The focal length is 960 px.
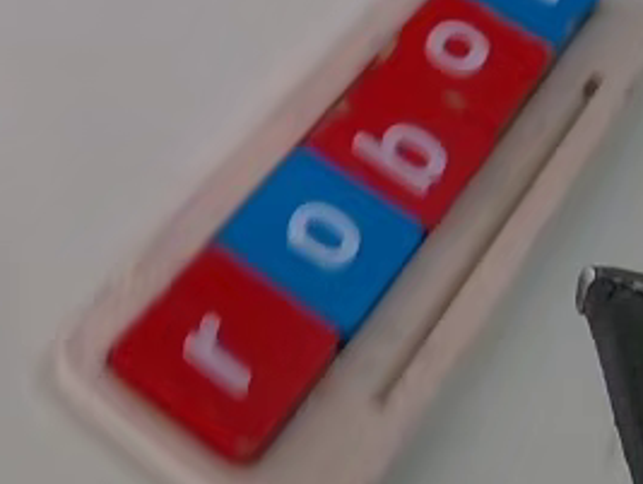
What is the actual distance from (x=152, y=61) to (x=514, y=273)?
0.088m

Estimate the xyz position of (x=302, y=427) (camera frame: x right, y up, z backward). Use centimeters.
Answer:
(-0.4, -3.2, -16.8)

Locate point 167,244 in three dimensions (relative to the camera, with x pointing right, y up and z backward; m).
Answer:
(-0.029, 0.000, -0.180)

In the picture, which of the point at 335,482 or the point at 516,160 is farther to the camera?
the point at 516,160

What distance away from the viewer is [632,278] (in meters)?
0.101

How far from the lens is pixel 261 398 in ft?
0.539

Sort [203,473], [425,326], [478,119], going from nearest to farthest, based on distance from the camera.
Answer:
[203,473] < [425,326] < [478,119]

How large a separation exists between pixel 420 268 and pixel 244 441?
5.3 cm

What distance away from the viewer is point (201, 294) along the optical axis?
0.562 feet

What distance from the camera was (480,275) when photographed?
0.196 metres

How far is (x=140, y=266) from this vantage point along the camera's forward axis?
0.176 m

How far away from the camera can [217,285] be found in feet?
0.568

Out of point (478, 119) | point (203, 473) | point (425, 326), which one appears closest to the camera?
point (203, 473)

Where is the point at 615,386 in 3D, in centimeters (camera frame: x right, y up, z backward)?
(2.9, -1.5, -10.2)

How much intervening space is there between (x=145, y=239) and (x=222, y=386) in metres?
0.035

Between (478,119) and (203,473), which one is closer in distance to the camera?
(203,473)

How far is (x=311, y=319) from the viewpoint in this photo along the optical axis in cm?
17.5

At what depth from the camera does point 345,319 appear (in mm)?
177

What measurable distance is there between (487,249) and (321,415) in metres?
0.053

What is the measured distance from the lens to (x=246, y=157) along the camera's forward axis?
0.196m

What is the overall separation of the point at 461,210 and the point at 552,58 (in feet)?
0.170

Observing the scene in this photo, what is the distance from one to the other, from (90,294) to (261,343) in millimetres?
32
